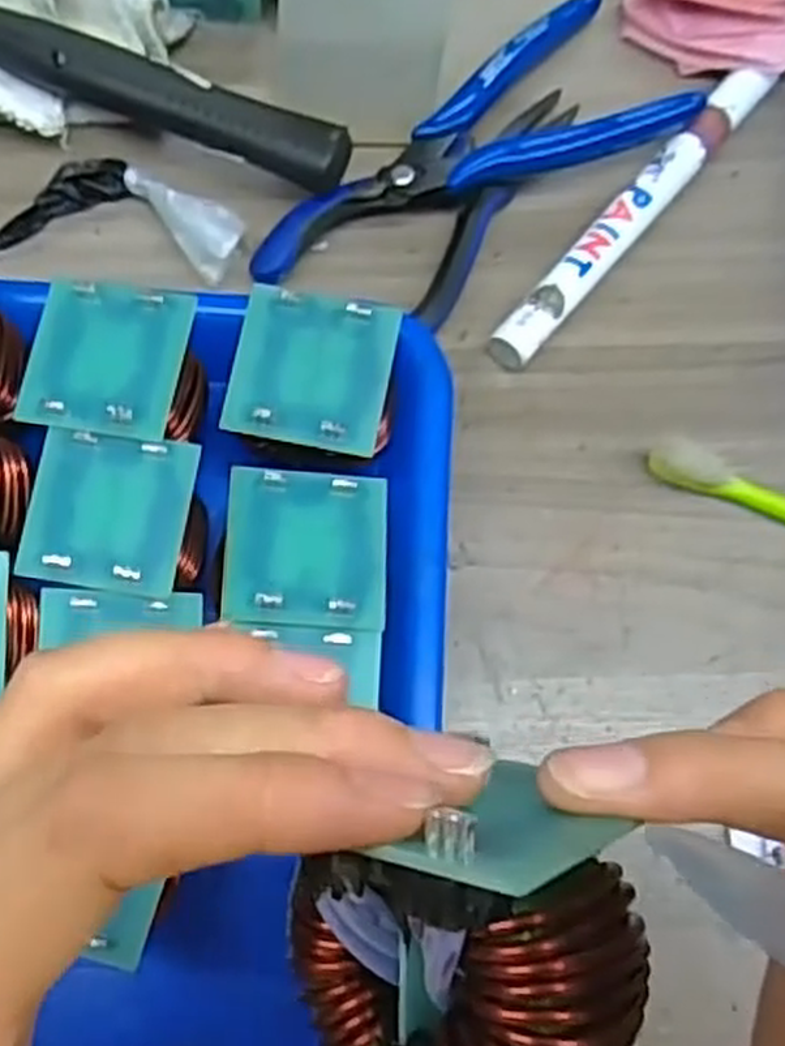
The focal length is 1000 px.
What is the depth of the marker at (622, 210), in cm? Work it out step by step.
Edges: (761, 69), (497, 362)
Real span across the line of sight ≈ 13.5 cm
Apparent span = √((761 - 497)² + (362 - 69)²) = 394 px
Distance = focal length × real span / apparent span = 1000 × 13.5 / 394 = 34.3 cm
